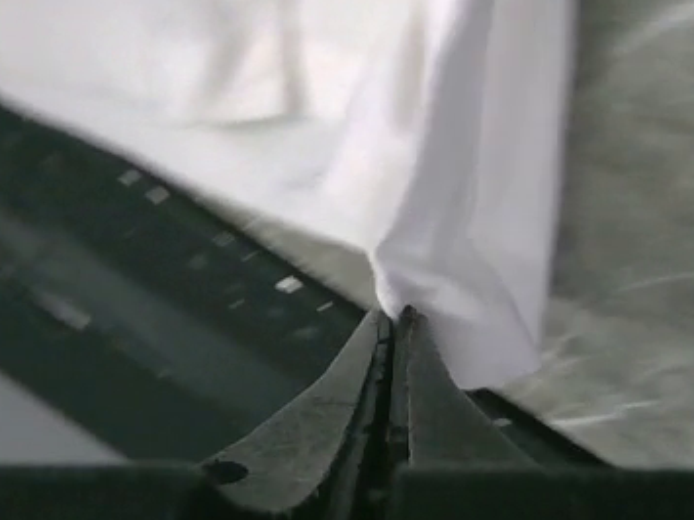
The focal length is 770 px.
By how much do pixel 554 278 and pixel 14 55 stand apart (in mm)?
184

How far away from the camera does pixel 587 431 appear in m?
0.224

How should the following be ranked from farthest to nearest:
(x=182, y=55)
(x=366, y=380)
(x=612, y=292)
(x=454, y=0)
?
(x=182, y=55)
(x=612, y=292)
(x=454, y=0)
(x=366, y=380)

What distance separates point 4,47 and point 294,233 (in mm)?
113

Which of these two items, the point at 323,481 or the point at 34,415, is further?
the point at 34,415

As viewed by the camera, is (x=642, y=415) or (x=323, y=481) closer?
(x=323, y=481)

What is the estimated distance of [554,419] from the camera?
0.745 ft

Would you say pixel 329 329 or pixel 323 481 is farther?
pixel 329 329

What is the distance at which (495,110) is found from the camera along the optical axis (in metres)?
0.185

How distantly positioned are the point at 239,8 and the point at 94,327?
0.436ft

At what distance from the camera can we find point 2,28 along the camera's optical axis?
0.832ft

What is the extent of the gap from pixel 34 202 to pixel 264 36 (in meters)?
0.113

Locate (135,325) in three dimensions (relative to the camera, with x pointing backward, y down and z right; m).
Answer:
(-0.279, 0.023, -0.073)

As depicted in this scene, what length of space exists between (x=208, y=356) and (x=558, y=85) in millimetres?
154

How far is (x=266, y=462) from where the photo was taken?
0.079 metres

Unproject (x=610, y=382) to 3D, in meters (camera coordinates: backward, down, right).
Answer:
(-0.214, 0.035, 0.075)

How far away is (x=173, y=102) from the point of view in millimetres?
224

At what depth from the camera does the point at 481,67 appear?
181mm

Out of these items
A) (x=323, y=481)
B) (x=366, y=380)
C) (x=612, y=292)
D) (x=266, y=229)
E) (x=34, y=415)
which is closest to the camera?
(x=323, y=481)

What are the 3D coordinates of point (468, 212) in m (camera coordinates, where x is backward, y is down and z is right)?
(-0.193, -0.012, 0.031)

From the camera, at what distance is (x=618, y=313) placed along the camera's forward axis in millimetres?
204

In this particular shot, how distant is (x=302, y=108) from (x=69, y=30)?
0.081 metres

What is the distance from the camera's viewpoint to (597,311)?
0.207 metres
